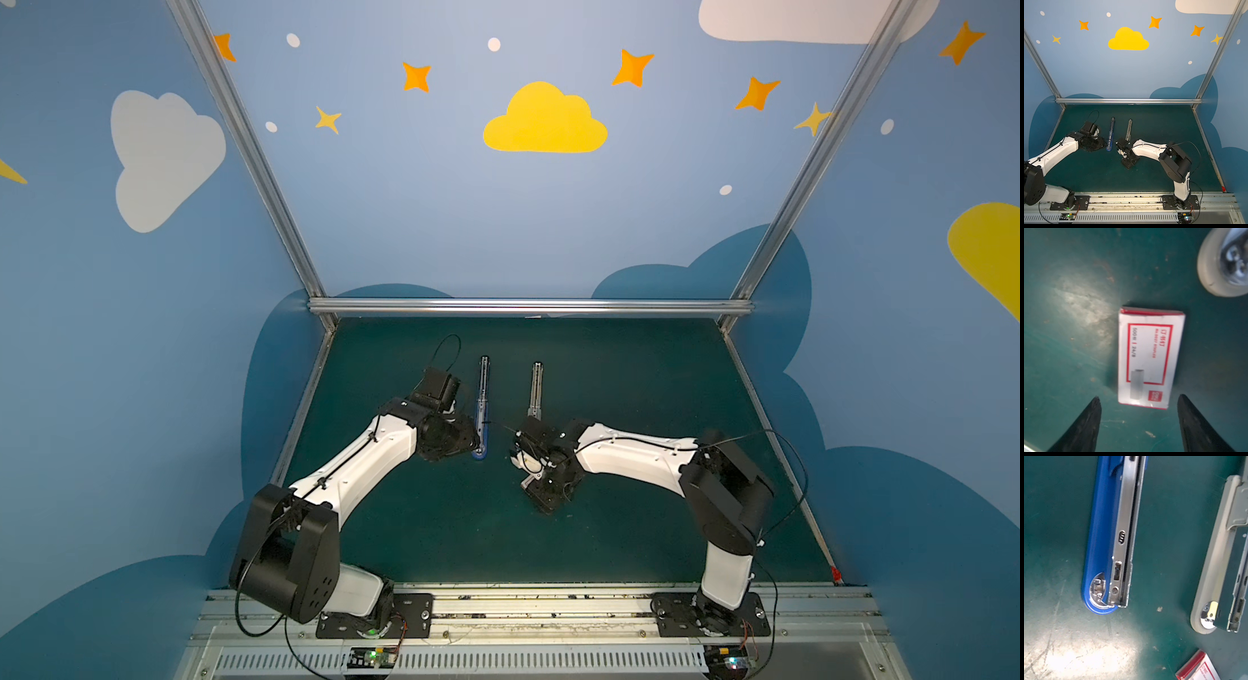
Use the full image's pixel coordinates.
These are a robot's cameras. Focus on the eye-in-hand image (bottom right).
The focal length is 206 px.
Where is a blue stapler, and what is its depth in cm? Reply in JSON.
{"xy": [1115, 504], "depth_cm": 15.2}
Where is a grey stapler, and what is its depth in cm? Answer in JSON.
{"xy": [1240, 507], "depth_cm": 19.6}
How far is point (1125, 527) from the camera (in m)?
0.150
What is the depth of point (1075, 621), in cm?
17.8
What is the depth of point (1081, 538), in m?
0.168
